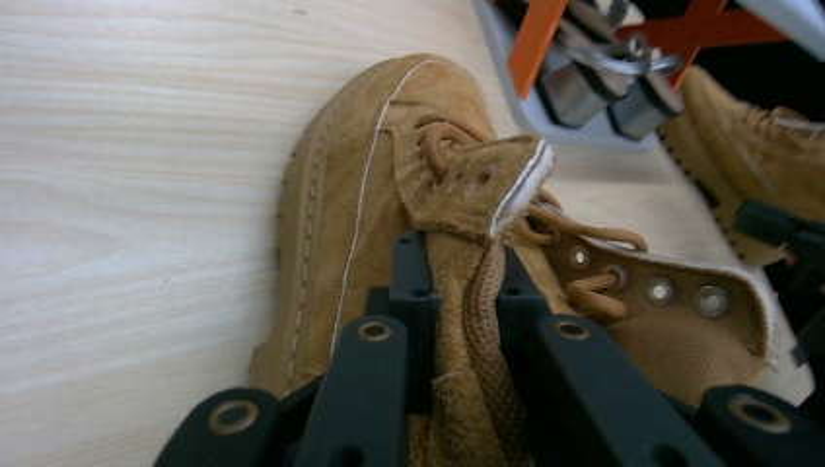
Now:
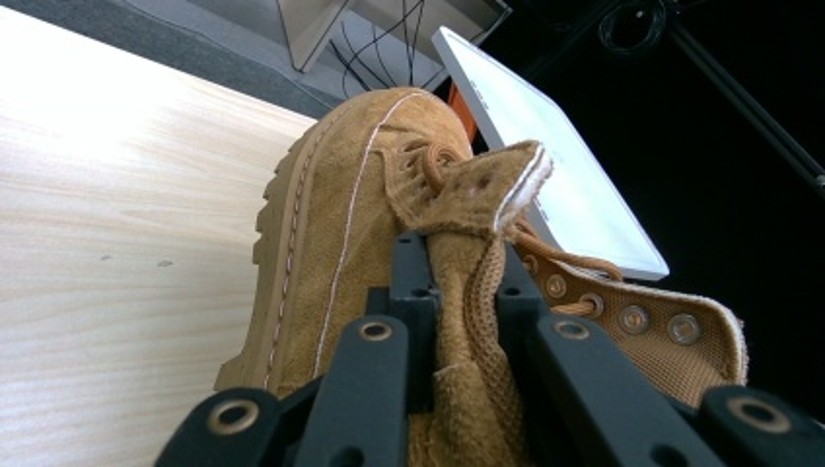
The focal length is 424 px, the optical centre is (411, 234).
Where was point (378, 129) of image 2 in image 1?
moved
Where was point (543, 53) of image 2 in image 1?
out of view
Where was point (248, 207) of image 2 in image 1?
out of view
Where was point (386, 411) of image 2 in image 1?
on the gripper
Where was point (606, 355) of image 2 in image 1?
on the gripper
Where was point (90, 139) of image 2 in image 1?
out of view
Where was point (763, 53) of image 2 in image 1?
out of view
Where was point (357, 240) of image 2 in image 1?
moved
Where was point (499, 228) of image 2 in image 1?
moved
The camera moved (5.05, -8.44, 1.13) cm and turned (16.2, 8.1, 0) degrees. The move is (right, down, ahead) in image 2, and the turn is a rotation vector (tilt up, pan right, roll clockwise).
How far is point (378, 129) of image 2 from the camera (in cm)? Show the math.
Same point in image 1: it moved, so can't triangulate
Depth by eye: about 17.4 cm
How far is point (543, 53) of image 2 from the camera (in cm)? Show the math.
Same point in image 1: out of view, so can't triangulate
Depth by eye: about 133.9 cm
